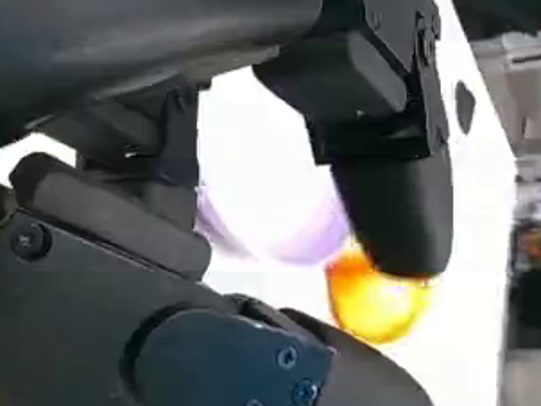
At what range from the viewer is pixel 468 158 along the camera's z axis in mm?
714

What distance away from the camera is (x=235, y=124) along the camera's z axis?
37.4 centimetres

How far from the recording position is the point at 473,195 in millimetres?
723

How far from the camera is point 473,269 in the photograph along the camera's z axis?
70.3 centimetres

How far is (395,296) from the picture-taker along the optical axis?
434mm

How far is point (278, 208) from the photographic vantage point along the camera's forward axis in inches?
15.63

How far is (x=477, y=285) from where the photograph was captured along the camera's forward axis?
2.310 feet

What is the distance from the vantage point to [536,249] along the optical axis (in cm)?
262.0
